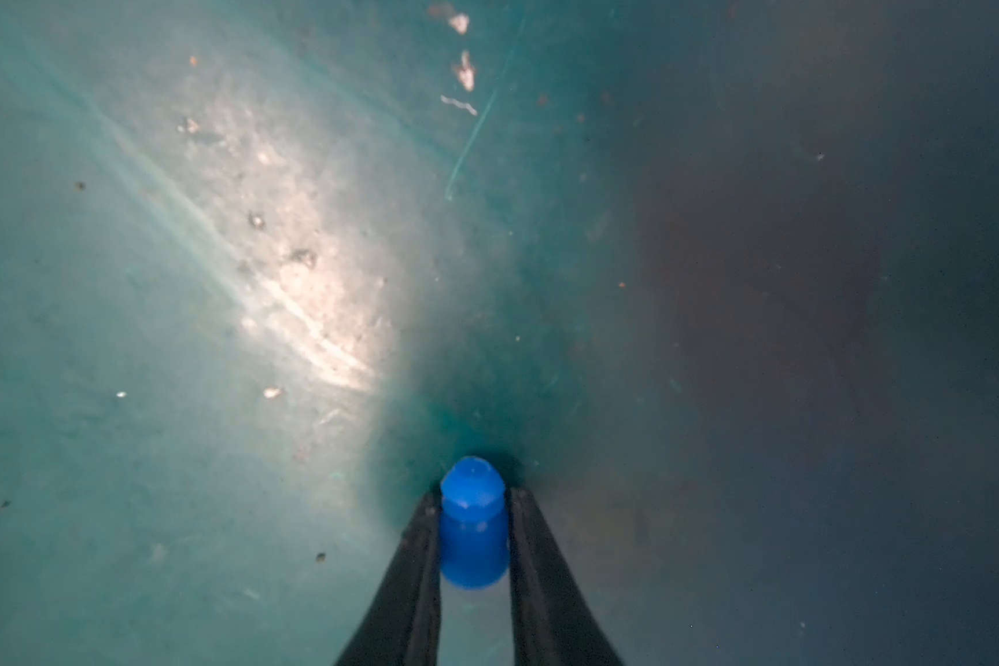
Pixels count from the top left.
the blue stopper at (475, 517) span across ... 1.5 cm
